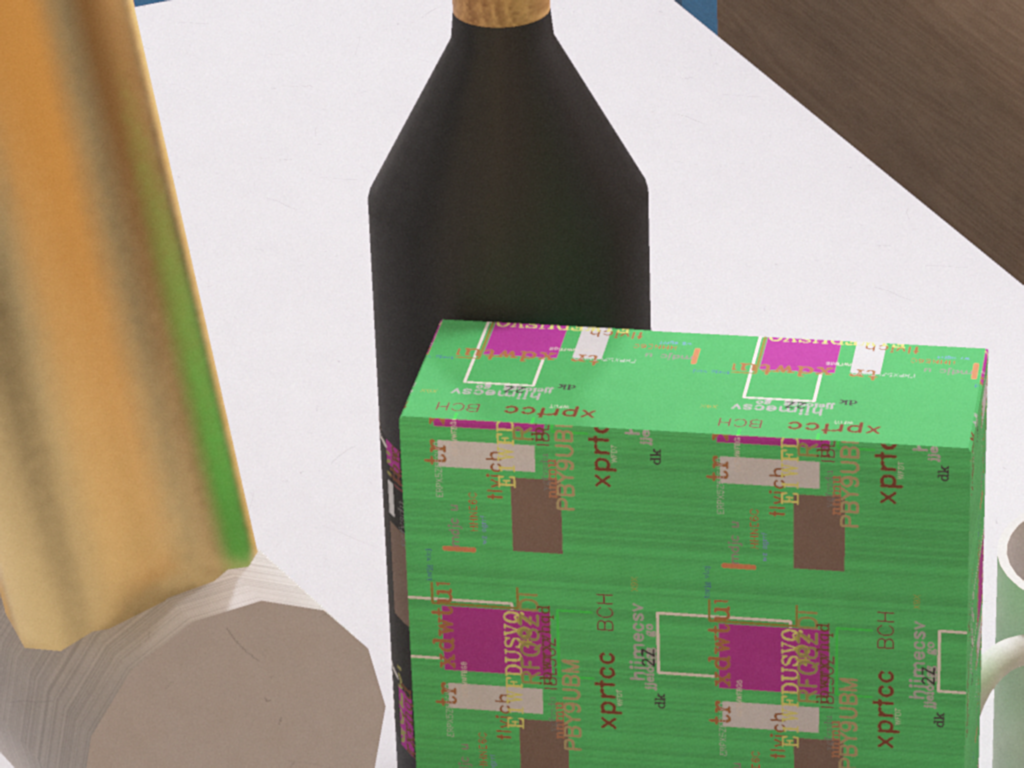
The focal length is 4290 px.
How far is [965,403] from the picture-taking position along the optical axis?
1249 mm

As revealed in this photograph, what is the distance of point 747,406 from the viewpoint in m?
1.252

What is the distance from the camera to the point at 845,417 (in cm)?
124.4

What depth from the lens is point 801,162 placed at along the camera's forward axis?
74.97 inches

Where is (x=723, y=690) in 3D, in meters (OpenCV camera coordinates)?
(0.063, 0.091, 1.277)

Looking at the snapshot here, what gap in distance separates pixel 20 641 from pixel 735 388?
23.2 cm

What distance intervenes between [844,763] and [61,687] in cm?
26.1

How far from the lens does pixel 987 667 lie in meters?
1.358

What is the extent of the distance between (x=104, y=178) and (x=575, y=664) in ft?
0.891

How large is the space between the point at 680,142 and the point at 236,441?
0.328 metres

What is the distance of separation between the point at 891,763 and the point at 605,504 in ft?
0.389

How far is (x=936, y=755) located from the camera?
1274 millimetres

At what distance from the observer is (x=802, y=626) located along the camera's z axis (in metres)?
1.262

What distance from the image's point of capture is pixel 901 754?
50.25 inches

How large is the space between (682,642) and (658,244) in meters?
0.580

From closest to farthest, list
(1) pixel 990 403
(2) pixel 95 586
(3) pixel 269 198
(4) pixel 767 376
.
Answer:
(2) pixel 95 586, (4) pixel 767 376, (1) pixel 990 403, (3) pixel 269 198

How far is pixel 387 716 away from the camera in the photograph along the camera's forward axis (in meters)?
1.507

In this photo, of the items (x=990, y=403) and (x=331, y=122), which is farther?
(x=331, y=122)

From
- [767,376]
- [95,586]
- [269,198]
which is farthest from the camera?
[269,198]

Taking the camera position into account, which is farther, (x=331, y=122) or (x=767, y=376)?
(x=331, y=122)

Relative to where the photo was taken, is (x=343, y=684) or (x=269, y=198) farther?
(x=269, y=198)

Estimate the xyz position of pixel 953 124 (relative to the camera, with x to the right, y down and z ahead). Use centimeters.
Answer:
(20.7, -12.1, 200.5)

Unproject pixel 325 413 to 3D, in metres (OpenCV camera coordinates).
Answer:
(-0.074, 0.012, 1.709)
